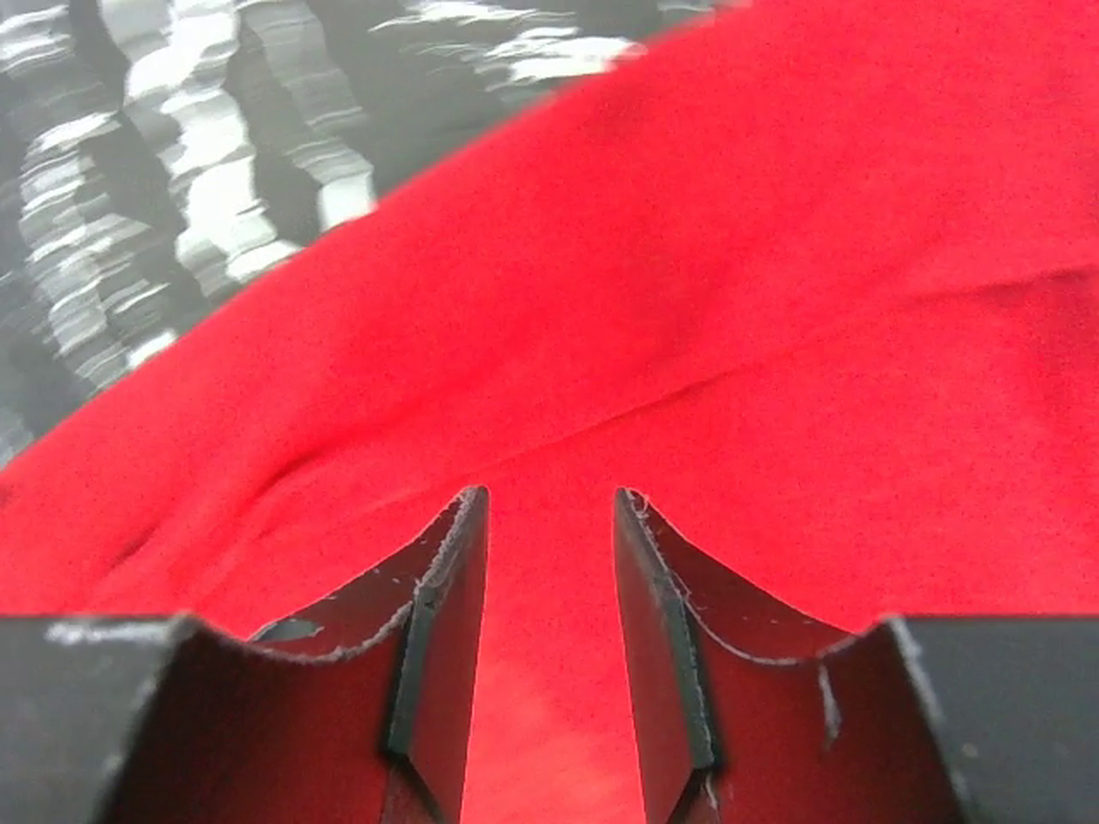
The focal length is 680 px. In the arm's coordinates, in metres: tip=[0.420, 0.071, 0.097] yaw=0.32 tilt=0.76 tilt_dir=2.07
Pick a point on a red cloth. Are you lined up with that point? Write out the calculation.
Red cloth: at (768, 282)
Where the gripper would land if it went straight down: (593, 446)
Gap right in the image: about 0.056 m
Gap up in the image: about 0.053 m
Image right, in the arm's axes = (cos(yaw), sin(yaw)) = (cos(0.32), sin(0.32)) = (0.949, 0.315)
Image up, in the arm's axes = (-sin(yaw), cos(yaw)) = (-0.315, 0.949)
Move = gap right * image right + gap up * image up = 0.056 * (0.949, 0.315) + 0.053 * (-0.315, 0.949) = (0.036, 0.068) m
Goal = tip + move = (0.420, 0.071) + (0.036, 0.068) = (0.456, 0.139) m
Length of the move = sqrt(0.036^2 + 0.068^2) = 0.077 m
Lined up (within 0.02 m)? 0.077 >= 0.02, so no
